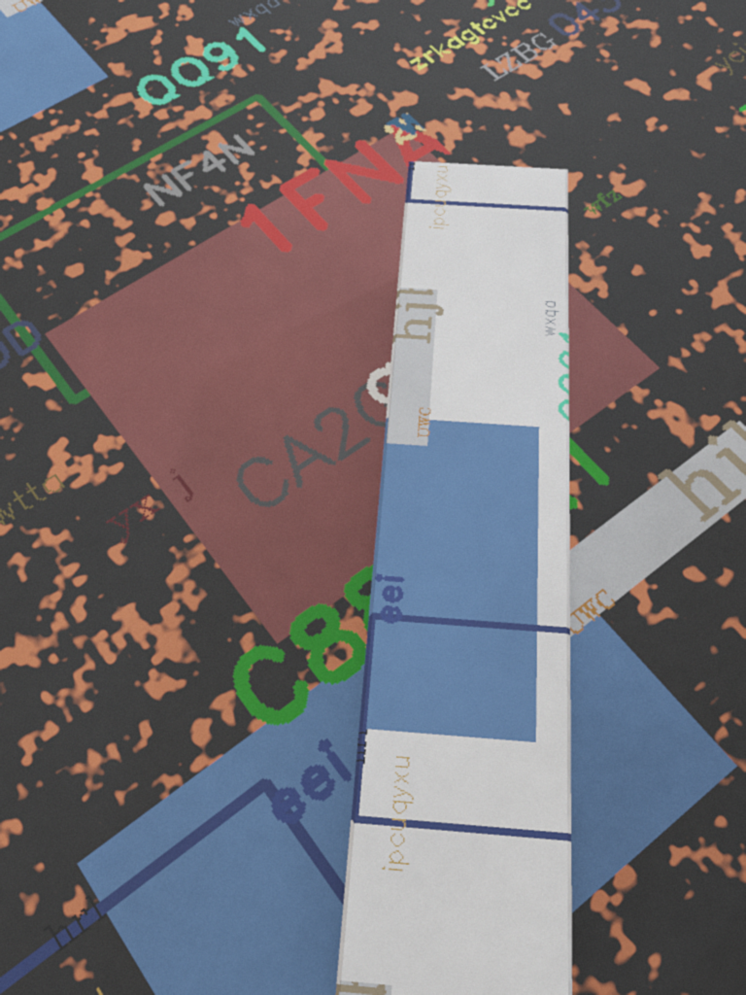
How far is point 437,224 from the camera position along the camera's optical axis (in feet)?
0.814

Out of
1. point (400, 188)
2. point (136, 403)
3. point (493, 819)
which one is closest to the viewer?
point (493, 819)

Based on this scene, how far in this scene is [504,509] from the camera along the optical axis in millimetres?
214

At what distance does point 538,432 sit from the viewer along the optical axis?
22.2 cm

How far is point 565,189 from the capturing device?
0.830 feet

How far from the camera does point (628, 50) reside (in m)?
0.341

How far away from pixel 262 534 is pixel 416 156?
14.1cm

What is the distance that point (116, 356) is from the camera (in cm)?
28.8

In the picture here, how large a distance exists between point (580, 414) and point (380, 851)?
14.2cm

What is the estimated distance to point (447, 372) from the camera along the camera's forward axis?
0.751 feet

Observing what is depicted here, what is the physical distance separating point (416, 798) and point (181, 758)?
0.074 m

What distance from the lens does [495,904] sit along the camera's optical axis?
0.179m

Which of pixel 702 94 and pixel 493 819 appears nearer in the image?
pixel 493 819

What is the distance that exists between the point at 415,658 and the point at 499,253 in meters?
0.106

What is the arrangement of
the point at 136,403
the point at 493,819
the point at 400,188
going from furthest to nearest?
the point at 400,188, the point at 136,403, the point at 493,819

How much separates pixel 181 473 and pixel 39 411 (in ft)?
0.154

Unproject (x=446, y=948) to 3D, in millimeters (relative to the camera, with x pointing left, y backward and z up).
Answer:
(-13, -176, -81)

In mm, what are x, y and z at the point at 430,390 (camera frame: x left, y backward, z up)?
(-13, -227, 25)

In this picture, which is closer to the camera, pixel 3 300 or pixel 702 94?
pixel 3 300

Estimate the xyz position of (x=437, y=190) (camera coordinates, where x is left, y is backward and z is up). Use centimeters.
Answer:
(-1.7, -25.3, 7.9)

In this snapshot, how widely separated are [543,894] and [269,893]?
2.87 inches

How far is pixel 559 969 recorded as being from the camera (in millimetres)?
175

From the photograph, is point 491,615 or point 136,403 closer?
point 491,615
